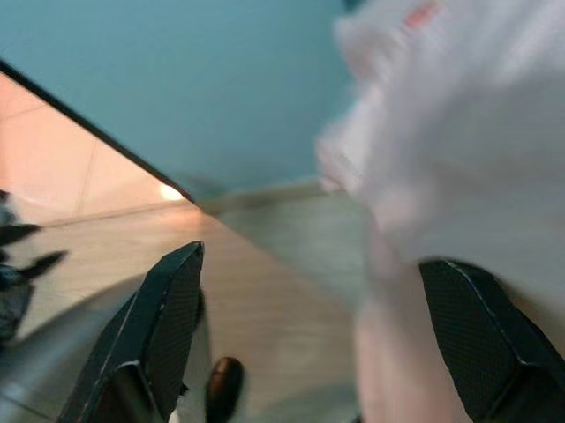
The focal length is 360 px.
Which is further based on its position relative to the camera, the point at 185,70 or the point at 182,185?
the point at 182,185

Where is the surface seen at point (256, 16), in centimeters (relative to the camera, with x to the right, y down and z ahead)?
(-2.9, -20.5, 38.8)

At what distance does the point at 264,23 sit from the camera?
396mm

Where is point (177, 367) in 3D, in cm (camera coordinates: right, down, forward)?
(-2.5, 3.8, 8.3)

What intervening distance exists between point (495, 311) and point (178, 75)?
1.575 ft

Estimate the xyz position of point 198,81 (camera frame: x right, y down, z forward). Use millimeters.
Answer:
(-115, -167, 483)

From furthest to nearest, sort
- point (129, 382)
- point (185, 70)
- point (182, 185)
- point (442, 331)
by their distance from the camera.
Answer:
point (182, 185)
point (185, 70)
point (442, 331)
point (129, 382)

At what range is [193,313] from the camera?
0.323 feet

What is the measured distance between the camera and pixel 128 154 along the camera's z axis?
0.669m

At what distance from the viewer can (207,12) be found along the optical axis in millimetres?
386

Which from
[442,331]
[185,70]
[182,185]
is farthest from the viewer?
[182,185]

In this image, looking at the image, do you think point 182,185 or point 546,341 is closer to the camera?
point 546,341

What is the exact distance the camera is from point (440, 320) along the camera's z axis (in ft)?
0.319

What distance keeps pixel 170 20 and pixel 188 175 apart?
0.396 metres

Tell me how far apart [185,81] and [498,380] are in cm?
49.1

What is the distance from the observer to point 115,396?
64 millimetres

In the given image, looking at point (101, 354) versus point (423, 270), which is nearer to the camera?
point (101, 354)

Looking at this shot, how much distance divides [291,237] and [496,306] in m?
0.740

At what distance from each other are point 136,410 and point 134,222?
924 millimetres

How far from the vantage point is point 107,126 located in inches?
23.25

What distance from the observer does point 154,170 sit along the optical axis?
0.739m

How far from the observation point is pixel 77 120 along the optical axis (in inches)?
22.42

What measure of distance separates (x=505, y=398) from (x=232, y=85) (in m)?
0.476
